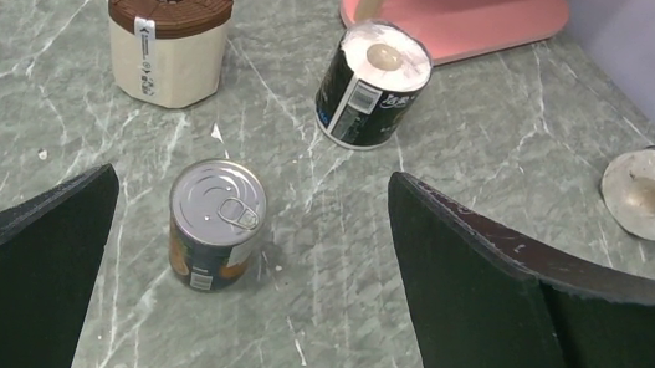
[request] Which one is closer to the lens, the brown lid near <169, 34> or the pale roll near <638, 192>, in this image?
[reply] the brown lid
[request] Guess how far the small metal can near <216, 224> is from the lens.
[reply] ~35.8 cm
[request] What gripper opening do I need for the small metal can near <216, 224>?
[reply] ~6.9 cm
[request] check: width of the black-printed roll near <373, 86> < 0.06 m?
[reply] no
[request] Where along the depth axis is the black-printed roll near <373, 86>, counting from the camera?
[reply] ~47.3 cm
